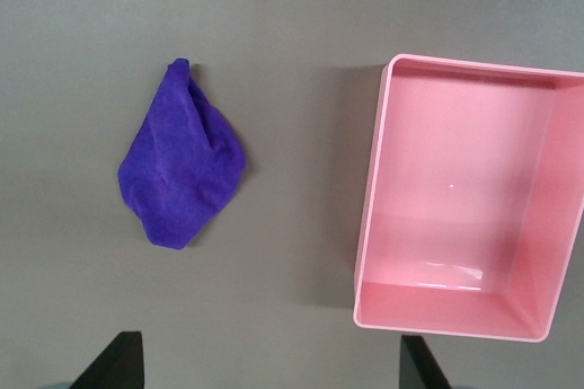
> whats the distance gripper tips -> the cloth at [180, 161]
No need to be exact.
0.43 meters.
